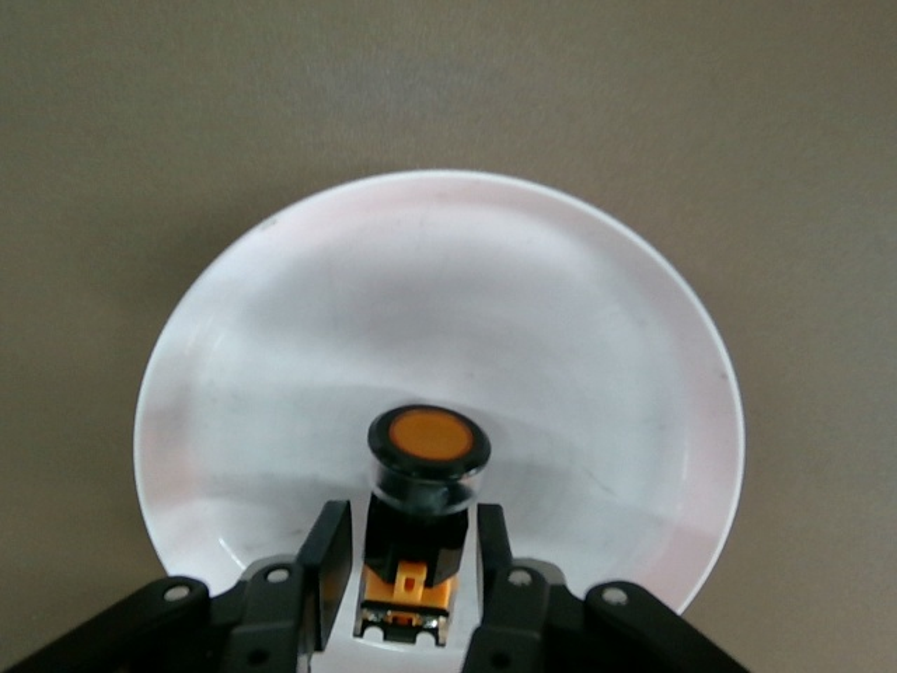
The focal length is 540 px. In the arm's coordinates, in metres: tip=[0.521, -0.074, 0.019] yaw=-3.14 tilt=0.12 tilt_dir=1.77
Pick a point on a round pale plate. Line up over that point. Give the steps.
Round pale plate: pixel (491, 297)
Going straight down, the gripper lands at: (416, 536)
Gap right in the picture ≈ 0.024 m
Gap up in the picture ≈ 0.070 m
Picture right, in the arm's axes = (cos(yaw), sin(yaw)) = (cos(-3.14), sin(-3.14)) = (-1.000, -0.002)
Picture up, in the arm's axes = (-sin(yaw), cos(yaw)) = (0.002, -1.000)
Move = gap right × picture right + gap up × picture up = 0.024 × (-1.000, -0.002) + 0.070 × (0.002, -1.000) = (-0.024, -0.070) m
Goal = tip + move = (0.521, -0.074) + (-0.024, -0.070) = (0.497, -0.144) m
Distance to move = √((-0.024)² + (-0.070)²) = 0.074 m
Lined up to begin with (within 0.02 m)? 0.074 ≥ 0.02, so no
